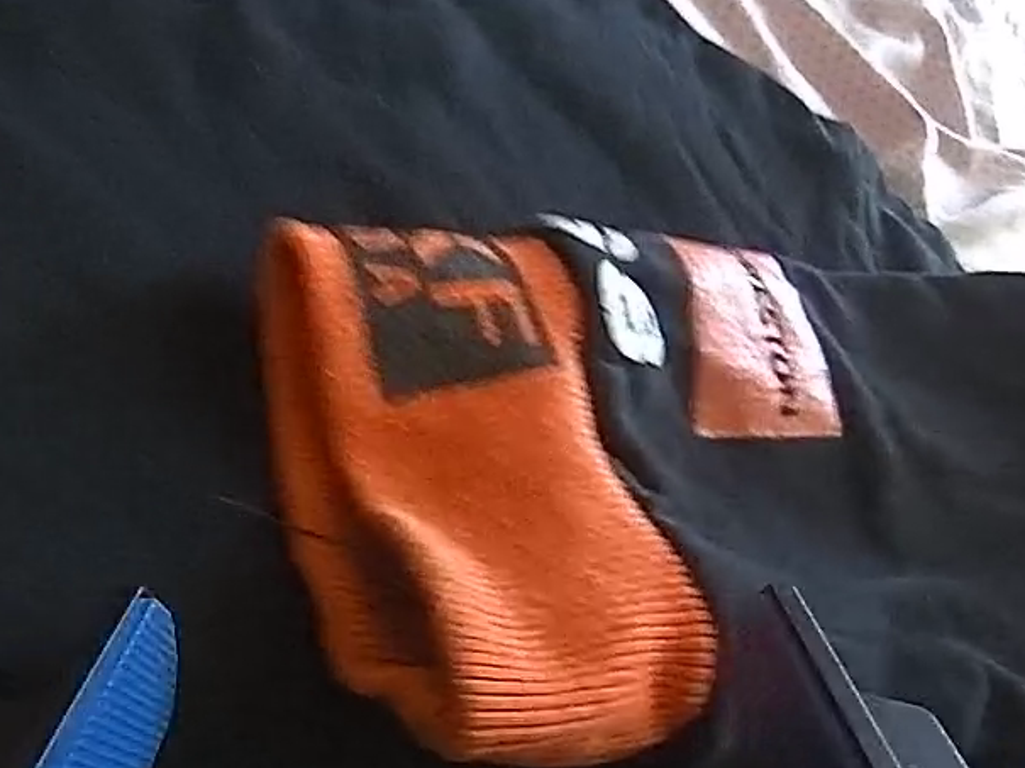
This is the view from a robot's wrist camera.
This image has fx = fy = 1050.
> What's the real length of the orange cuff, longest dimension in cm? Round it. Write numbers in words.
eight centimetres
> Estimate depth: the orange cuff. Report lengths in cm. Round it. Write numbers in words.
fourteen centimetres
